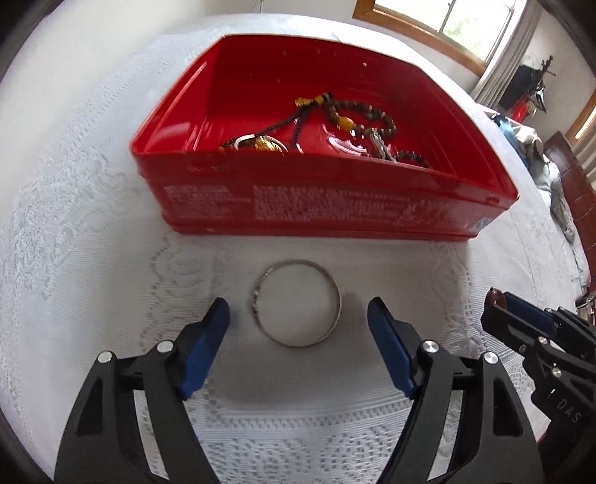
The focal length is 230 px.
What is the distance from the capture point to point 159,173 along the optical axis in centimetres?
8.4

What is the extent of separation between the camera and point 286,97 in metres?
0.219

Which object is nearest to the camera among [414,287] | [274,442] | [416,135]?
[274,442]

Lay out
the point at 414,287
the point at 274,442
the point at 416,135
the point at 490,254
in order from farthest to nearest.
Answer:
the point at 416,135
the point at 490,254
the point at 414,287
the point at 274,442

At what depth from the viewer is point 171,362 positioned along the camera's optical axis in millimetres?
65

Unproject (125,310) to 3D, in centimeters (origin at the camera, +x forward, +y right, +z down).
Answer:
(10.7, -10.7, 4.0)

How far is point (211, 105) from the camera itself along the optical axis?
191 mm

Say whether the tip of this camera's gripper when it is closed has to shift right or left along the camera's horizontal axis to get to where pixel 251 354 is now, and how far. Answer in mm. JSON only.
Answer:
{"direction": "left", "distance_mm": 25}

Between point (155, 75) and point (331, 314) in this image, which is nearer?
point (331, 314)

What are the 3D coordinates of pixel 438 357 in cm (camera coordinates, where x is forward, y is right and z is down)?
(6.7, 5.2, 4.1)

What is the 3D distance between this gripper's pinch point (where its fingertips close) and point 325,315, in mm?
17

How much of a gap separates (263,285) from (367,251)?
0.231 feet

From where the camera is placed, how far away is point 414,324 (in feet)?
0.423

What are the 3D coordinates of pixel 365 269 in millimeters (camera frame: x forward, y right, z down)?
(141, 42, 15)

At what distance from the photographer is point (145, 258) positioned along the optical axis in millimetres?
123

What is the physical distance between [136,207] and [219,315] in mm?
109

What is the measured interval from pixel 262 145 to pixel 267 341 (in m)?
0.138

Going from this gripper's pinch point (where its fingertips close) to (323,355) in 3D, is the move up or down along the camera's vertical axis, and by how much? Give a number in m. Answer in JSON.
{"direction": "down", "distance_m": 0.025}

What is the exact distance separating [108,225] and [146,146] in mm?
85

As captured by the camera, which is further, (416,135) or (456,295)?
(416,135)

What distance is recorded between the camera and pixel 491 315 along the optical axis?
0.104 meters

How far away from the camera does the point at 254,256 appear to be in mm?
135

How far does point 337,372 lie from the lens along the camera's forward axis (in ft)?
0.365

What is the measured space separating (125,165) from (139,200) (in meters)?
0.054

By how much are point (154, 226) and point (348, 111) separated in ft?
0.740

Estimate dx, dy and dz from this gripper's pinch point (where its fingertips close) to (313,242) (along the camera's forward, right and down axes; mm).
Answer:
(13, 9, -37)
